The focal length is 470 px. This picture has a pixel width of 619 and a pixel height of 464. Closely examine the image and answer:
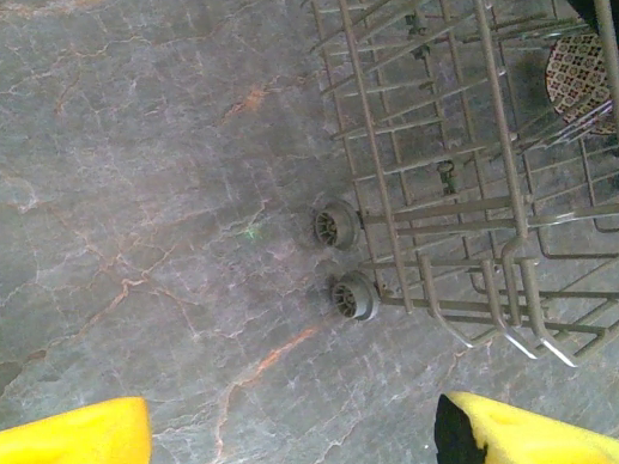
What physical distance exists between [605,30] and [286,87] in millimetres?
207

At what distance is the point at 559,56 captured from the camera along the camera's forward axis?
0.490 metres

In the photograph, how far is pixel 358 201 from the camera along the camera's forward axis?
34.6cm

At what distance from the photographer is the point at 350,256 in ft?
1.186

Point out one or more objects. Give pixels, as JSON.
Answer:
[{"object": "rack", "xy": [483, 195]}]

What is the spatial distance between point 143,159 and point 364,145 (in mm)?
178

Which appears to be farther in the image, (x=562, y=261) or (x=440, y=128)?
(x=562, y=261)

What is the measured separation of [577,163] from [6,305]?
0.588 meters

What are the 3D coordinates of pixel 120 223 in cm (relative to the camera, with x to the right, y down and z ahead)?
(-11.0, -0.5, 26.8)

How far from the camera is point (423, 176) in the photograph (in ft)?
1.363

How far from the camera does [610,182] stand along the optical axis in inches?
23.95

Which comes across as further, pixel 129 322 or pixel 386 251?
pixel 386 251

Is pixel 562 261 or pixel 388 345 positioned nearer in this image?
pixel 388 345

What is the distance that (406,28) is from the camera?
16.60 inches

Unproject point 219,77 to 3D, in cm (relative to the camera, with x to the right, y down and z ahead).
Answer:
(-6.0, -10.3, 31.3)

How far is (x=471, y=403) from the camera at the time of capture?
3.31 inches

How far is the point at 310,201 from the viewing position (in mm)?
346

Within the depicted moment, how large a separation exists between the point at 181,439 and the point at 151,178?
15.8 centimetres
